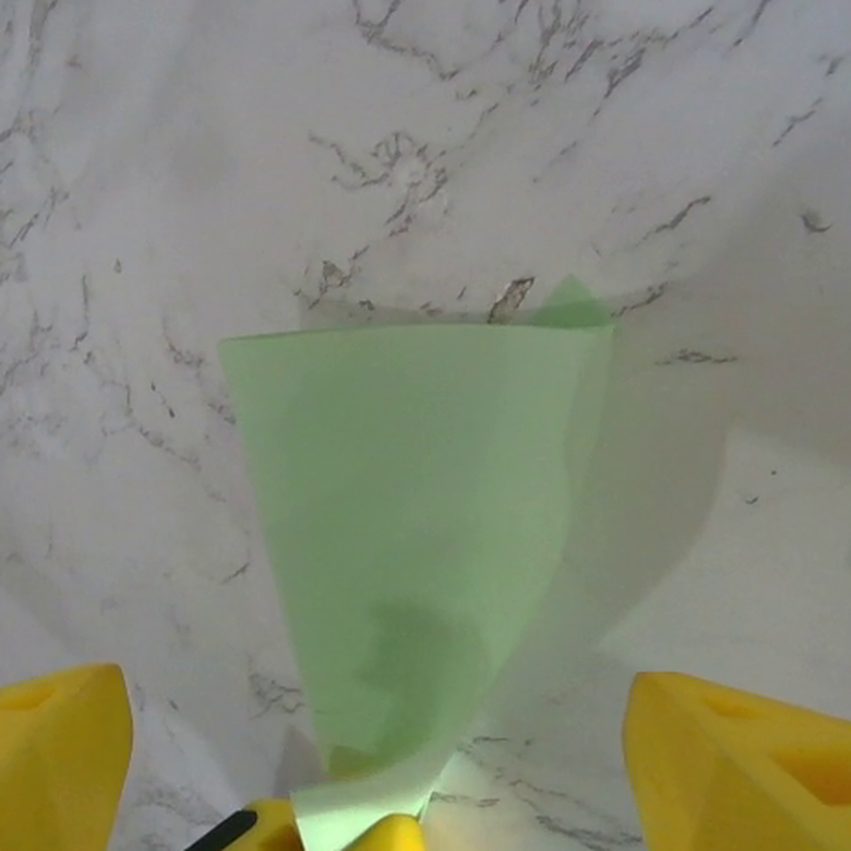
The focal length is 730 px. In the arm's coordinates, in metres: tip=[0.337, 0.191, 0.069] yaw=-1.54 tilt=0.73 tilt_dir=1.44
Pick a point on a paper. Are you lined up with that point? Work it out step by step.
Paper: at (418, 453)
Spot straight below the gripper: (584, 552)
Error right in the image ~ -0.035 m
Error up in the image ~ 0.012 m
Image right, in the arm's axes = (cos(yaw), sin(yaw)) = (cos(-1.54), sin(-1.54)) = (0.031, -1.000)
Image up, in the arm's axes = (-sin(yaw), cos(yaw)) = (1.000, 0.031)
Move = error right * image right + error up * image up = -0.035 * (0.031, -1.000) + 0.012 * (1.000, 0.031) = (0.011, 0.035) m
Goal = tip + move = (0.337, 0.191) + (0.011, 0.035) = (0.348, 0.226) m
Length of the move = sqrt(0.011**2 + 0.035**2) = 0.037 m
Lined up (within 0.02 m)? 0.037 >= 0.02, so no
